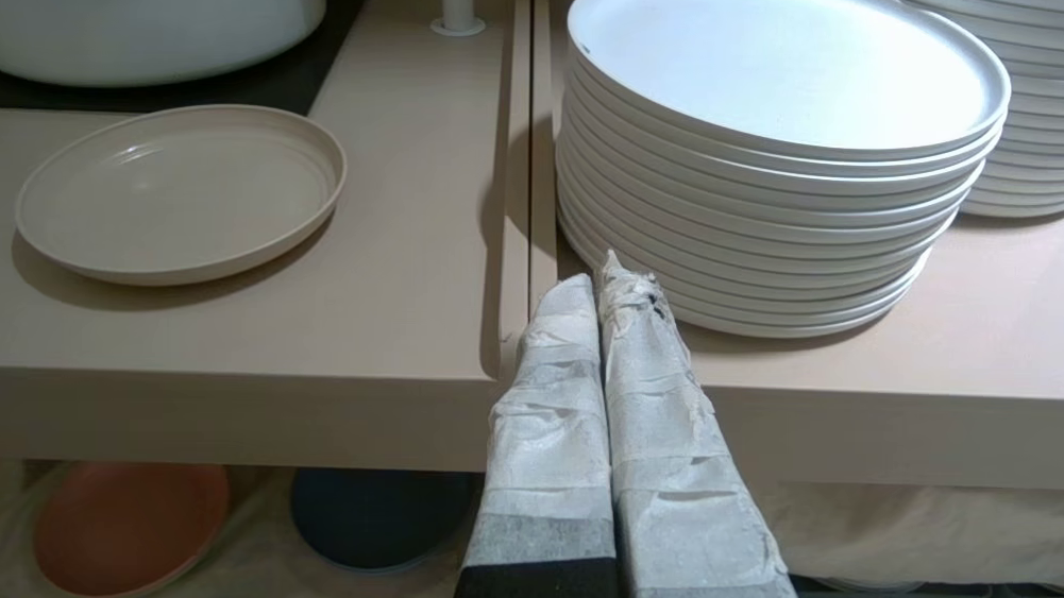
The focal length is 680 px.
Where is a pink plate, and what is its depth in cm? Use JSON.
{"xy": [131, 526], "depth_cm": 73.8}
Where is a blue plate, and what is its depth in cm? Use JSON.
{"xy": [380, 516], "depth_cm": 74.8}
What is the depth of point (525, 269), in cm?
38.0
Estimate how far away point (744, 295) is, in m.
0.349
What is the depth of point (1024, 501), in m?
0.602
